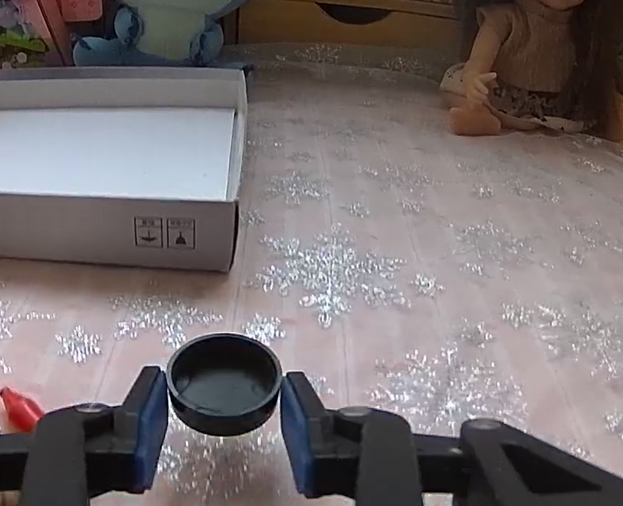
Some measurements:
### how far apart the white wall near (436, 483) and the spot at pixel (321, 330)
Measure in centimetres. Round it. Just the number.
no white wall visible

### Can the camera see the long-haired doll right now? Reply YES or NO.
YES

